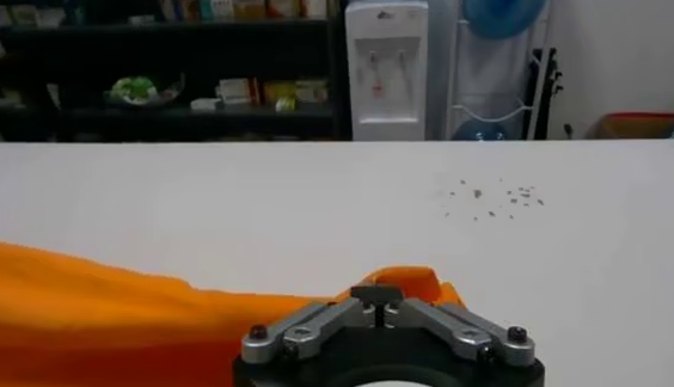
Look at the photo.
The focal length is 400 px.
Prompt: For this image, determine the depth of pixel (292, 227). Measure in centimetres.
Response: 44.0 cm

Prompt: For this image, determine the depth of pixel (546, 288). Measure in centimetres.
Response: 33.0 cm

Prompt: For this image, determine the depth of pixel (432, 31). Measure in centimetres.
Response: 171.2 cm

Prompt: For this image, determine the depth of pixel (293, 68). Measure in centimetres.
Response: 192.2 cm

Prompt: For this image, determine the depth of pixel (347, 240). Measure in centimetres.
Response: 41.1 cm

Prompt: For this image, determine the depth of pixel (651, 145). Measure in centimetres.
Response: 53.4 cm

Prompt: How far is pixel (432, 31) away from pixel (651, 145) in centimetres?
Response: 133.9 cm

